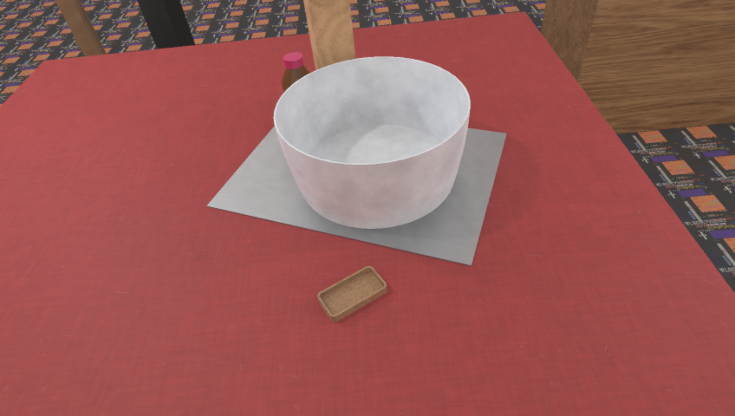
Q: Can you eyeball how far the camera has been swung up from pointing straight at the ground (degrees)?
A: 46 degrees
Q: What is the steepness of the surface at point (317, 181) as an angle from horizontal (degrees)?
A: 85 degrees
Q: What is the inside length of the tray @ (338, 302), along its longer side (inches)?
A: 3in
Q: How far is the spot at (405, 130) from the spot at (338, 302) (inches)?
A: 13in
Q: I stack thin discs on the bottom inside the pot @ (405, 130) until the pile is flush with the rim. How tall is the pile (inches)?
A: 4in
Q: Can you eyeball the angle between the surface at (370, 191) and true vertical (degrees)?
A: 5 degrees
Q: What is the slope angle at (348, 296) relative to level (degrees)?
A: 0 degrees
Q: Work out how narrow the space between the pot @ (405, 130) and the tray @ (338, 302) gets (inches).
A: 3in
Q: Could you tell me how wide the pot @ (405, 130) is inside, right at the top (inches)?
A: 10in
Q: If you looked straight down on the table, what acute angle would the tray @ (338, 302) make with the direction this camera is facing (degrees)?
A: 62 degrees
